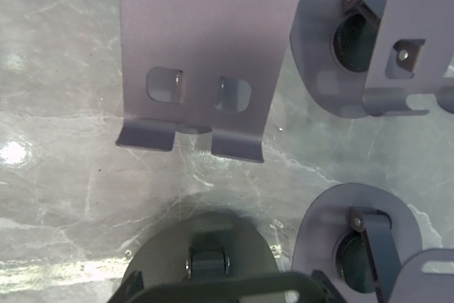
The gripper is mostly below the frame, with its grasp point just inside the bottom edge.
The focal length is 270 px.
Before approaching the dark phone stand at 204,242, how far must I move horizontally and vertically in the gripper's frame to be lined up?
Left 1.3 centimetres, down 3.2 centimetres.
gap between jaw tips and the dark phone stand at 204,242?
5.8 centimetres.
